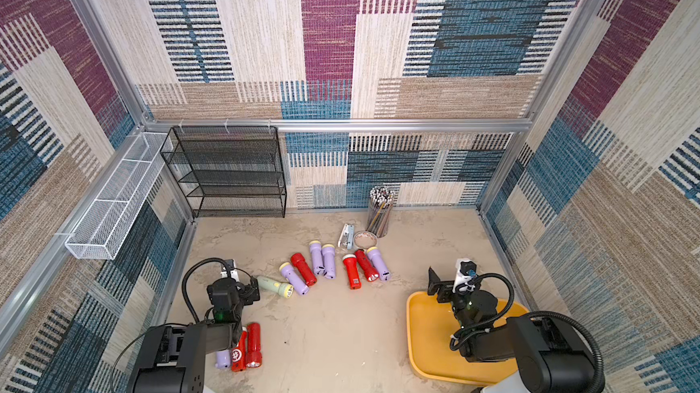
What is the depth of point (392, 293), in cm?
99.5
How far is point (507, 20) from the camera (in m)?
0.76
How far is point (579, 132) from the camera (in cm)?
78.4
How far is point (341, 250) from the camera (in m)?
1.10
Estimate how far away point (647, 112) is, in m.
0.62
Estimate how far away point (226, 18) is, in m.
0.74
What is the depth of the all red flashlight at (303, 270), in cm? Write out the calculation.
Edge pixels: (292, 253), (314, 286)
Physical span: about 14.0 cm
Span in pixels = sqrt((314 - 292)^2 + (286 - 253)^2) = 40 px
Focal length: about 310 px
Depth = focal length * physical span / span in pixels = 310 * 14.0 / 40 = 108.5 cm
